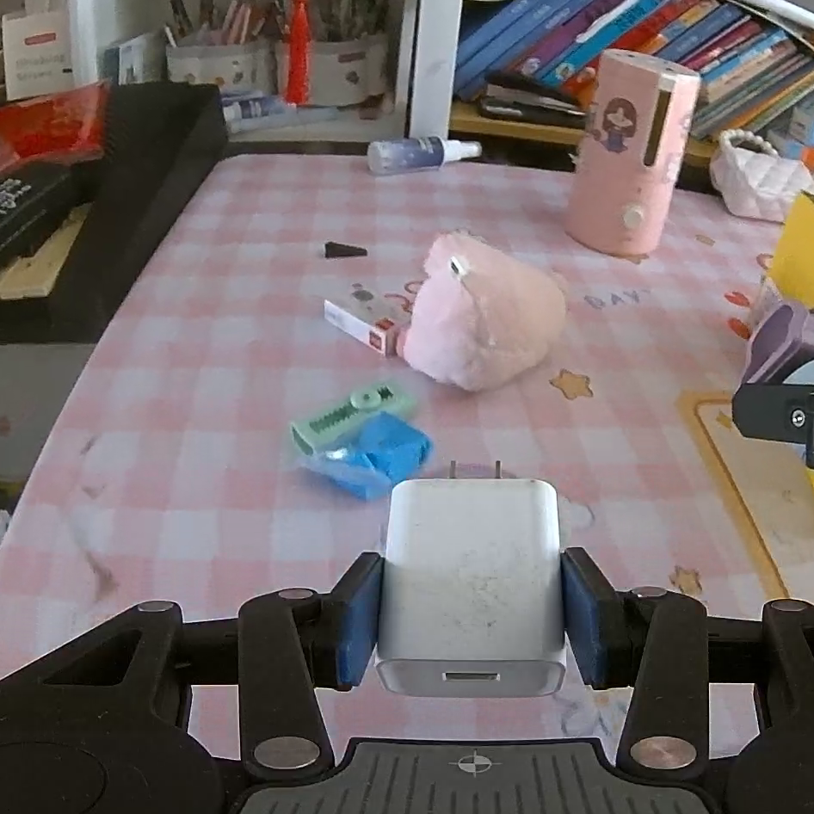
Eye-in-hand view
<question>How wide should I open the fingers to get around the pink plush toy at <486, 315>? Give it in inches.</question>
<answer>Around 3 in across.</answer>
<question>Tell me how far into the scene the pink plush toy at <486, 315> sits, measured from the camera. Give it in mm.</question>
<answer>Looks like 319 mm.</answer>
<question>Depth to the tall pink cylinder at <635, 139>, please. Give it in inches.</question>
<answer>I'd say 18 in.</answer>
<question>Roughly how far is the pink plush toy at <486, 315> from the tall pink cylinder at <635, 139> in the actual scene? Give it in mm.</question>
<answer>Best guess: 242 mm.</answer>
